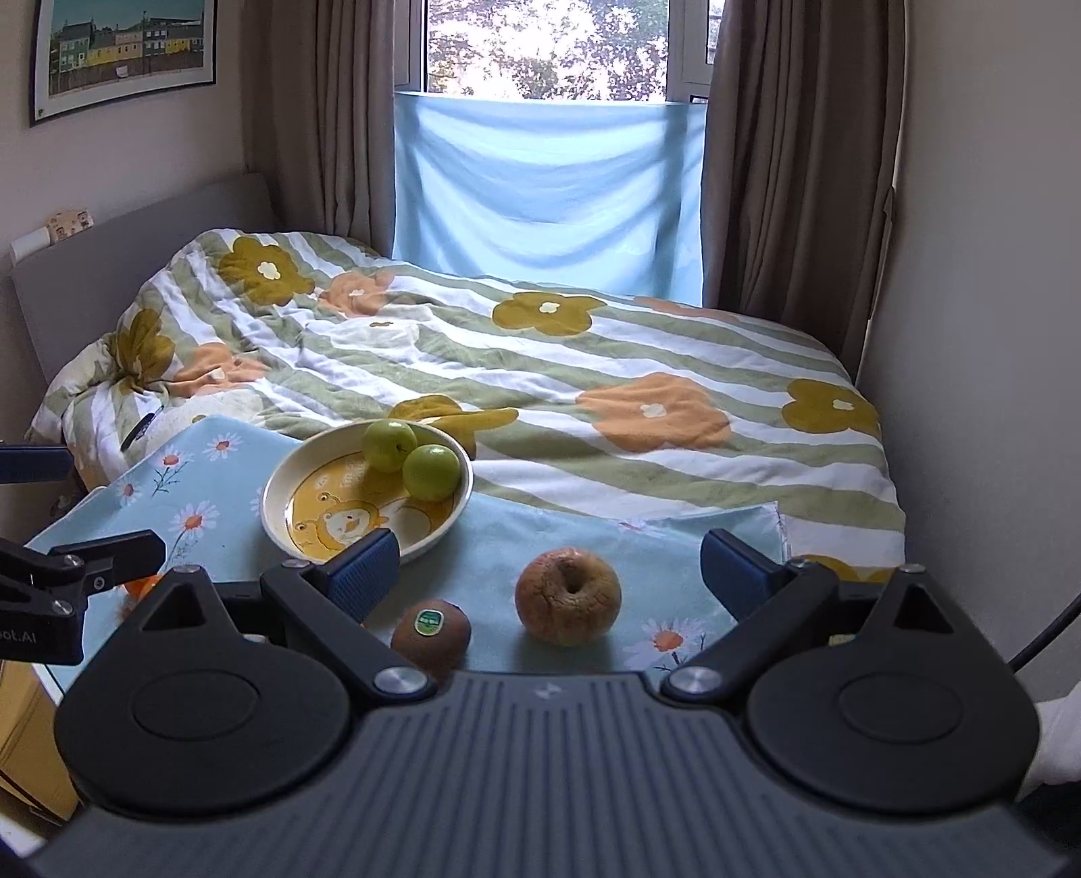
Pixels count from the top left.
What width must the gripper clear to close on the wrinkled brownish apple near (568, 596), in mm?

Maybe 70 mm.

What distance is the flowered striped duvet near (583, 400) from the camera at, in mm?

Close to 938 mm.

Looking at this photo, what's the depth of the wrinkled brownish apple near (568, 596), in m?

Maybe 0.313 m.

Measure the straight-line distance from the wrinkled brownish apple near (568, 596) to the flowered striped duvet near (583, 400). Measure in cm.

~64.4 cm

